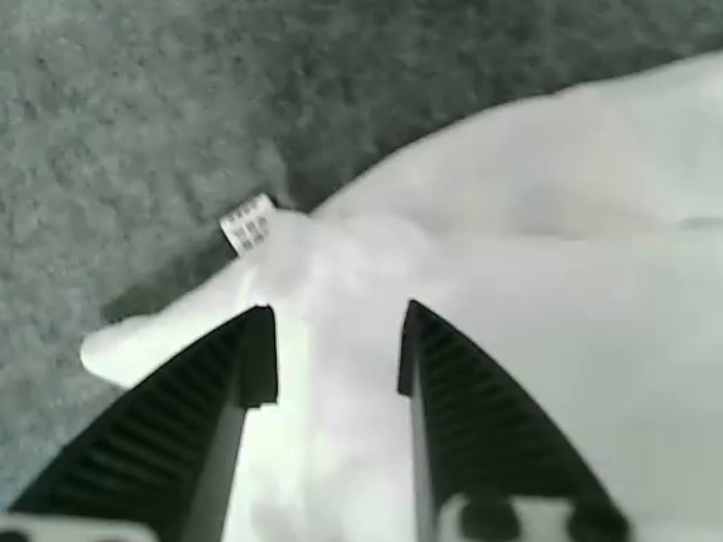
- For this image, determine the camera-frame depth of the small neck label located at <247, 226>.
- The camera is separated from the small neck label located at <247, 226> by 6.2 inches.
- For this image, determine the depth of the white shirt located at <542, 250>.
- The camera is separated from the white shirt located at <542, 250> by 6.4 inches.
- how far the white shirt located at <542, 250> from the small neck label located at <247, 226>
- Going straight from the white shirt located at <542, 250> to the small neck label located at <247, 226> covers 2.9 inches.
